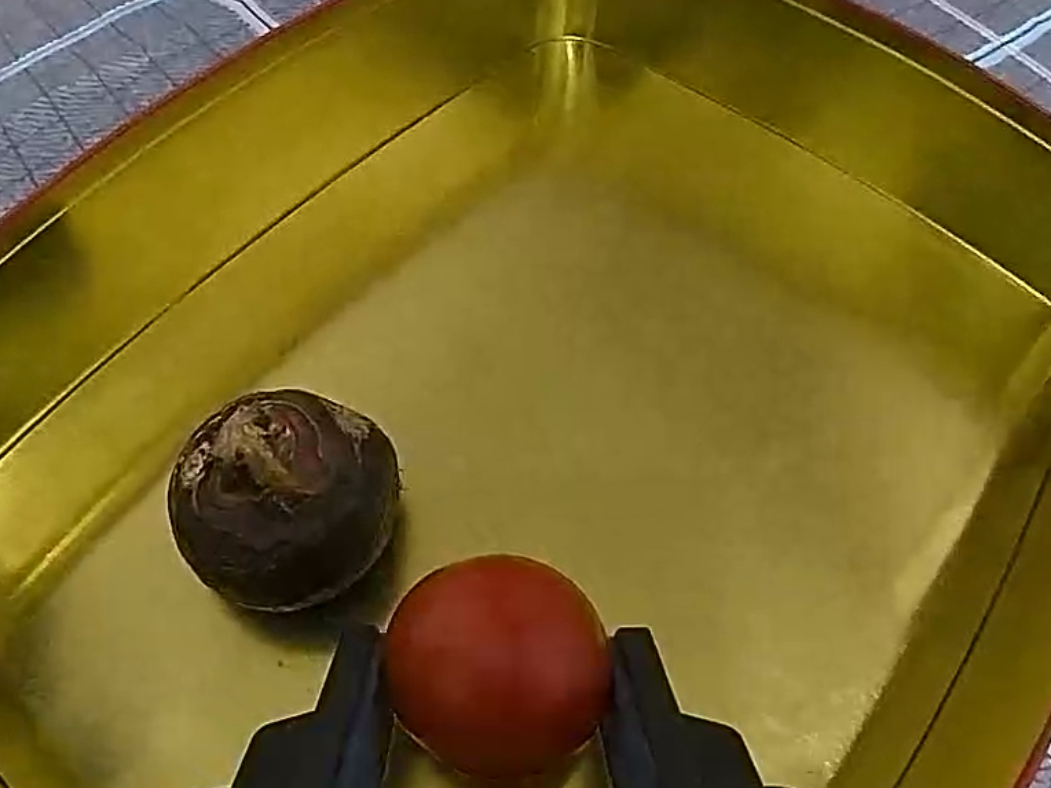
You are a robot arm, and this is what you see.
If we want the dark wrinkled fruit at column 281, row 502 and the red tomato at column 495, row 645 less likely to touch, which way should the red tomato at column 495, row 645 be nudged sideways in the picture, right or left?
Right.
Suppose the dark wrinkled fruit at column 281, row 502 is pushed on its left side, camera view. Does it slide toward the red tomato at column 495, row 645?
Yes.
